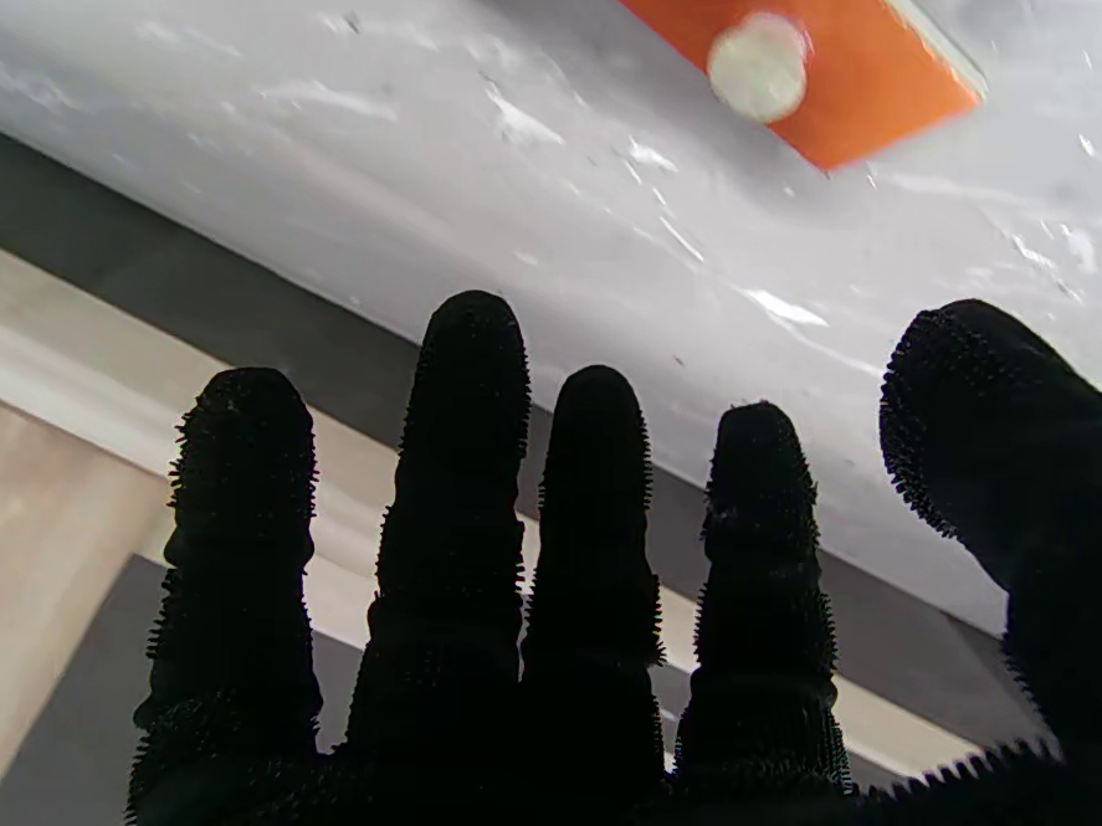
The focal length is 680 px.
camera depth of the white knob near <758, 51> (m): 0.097
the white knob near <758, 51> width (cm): 1.4
